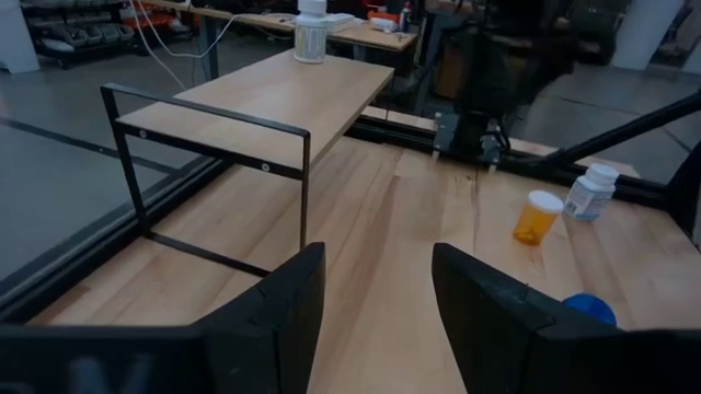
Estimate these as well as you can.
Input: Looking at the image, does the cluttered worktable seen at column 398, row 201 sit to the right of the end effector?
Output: yes
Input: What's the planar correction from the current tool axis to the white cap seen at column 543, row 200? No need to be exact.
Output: right by 0.24 m and down by 0.10 m
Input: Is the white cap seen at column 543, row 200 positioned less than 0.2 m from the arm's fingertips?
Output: no
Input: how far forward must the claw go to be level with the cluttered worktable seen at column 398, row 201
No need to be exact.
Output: 0.41 m
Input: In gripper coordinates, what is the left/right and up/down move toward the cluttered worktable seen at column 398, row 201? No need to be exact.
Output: right by 0.06 m and down by 0.13 m
